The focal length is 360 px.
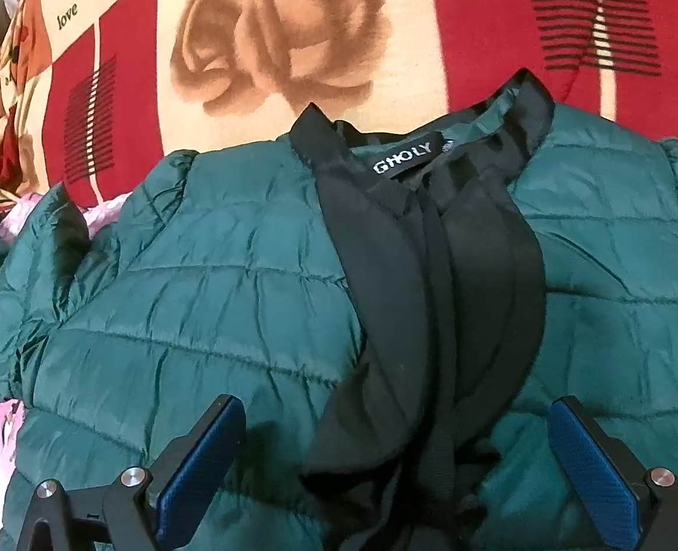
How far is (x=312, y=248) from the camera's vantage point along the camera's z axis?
0.17 meters

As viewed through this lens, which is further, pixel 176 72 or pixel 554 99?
pixel 176 72

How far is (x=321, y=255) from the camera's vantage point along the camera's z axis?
171mm

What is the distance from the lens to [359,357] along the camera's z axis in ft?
0.44

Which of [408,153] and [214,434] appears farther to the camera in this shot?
[408,153]

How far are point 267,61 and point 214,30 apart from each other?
0.224 ft

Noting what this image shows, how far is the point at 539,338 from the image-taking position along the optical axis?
0.394 feet

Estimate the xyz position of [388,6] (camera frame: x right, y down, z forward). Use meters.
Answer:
(0.027, -0.195, 0.207)

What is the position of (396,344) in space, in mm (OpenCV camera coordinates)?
(20, 24, 125)

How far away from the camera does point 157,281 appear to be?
18.0 cm

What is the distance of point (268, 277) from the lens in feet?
0.55

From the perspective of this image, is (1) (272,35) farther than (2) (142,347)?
Yes

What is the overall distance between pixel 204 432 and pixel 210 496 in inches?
0.72

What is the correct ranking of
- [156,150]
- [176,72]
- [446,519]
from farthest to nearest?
[156,150], [176,72], [446,519]

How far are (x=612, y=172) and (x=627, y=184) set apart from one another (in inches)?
0.44

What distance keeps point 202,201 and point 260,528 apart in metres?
0.20

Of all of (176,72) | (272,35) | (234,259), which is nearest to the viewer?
(234,259)

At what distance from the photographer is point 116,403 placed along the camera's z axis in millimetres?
135

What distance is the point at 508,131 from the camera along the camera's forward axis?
176 mm

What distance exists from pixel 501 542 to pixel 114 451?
0.15m

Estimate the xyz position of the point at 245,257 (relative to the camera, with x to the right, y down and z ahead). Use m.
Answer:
(-0.047, -0.009, 0.179)

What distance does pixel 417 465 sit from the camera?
9.7cm

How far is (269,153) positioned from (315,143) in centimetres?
3.8
